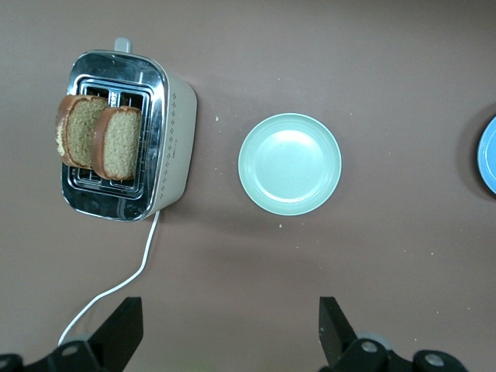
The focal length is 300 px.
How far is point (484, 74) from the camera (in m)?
0.554
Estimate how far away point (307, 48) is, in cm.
57.2
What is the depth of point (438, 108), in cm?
56.8
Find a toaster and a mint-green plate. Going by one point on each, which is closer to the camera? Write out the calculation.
Toaster: at (129, 79), depth: about 42.6 cm
Mint-green plate: at (290, 155), depth: about 59.6 cm
Depths: 42.6 < 59.6
Closer to the camera: toaster
